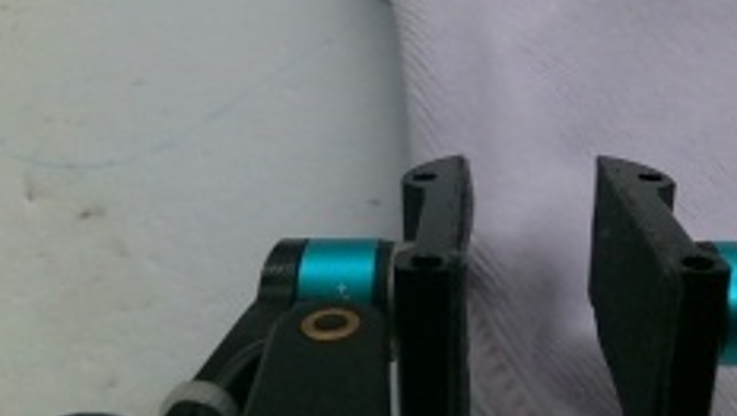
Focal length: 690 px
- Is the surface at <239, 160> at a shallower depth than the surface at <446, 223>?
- No
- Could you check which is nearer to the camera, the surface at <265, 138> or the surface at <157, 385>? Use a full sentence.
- Of the surface at <265, 138> and the surface at <157, 385>, the shallower in depth is the surface at <157, 385>.
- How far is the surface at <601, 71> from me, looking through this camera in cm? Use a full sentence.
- The surface at <601, 71> sits 15.2 cm from the camera.
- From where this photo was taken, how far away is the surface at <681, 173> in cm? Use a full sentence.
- The scene depth at the surface at <681, 173> is 13.8 cm.
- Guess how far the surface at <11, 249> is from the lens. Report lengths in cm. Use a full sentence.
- The scene depth at the surface at <11, 249> is 14.6 cm.
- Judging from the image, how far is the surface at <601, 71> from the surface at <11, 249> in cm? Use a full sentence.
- Going straight from the surface at <601, 71> to the surface at <11, 249> covers 12.9 cm.
